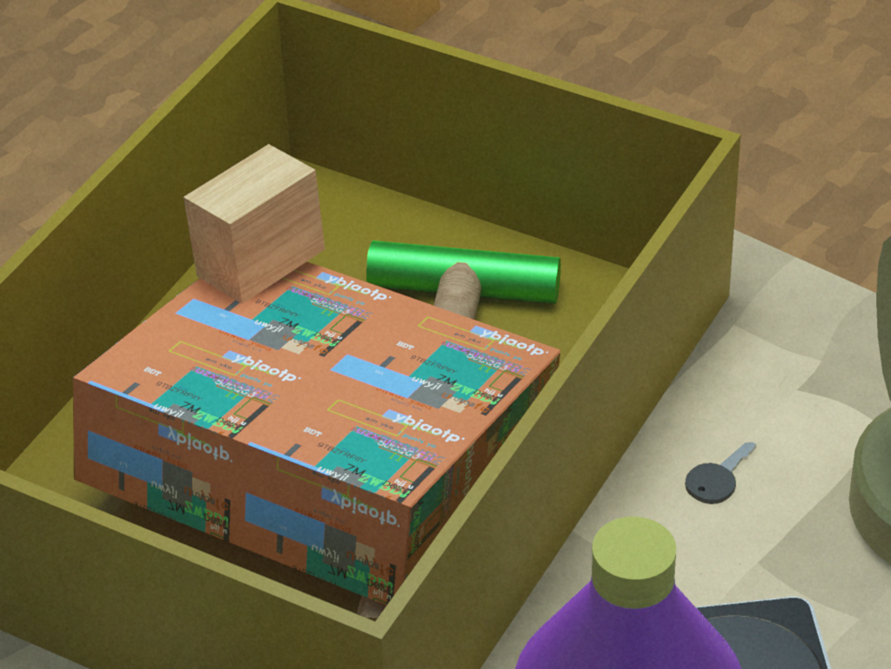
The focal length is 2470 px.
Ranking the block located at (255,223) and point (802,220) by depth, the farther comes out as point (802,220).
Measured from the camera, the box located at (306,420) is 1.2 m away.
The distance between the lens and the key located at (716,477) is 1.3 m.
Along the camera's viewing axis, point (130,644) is 1.2 m out.
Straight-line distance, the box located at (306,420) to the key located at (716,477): 0.2 m.
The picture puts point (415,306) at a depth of 1.3 m.
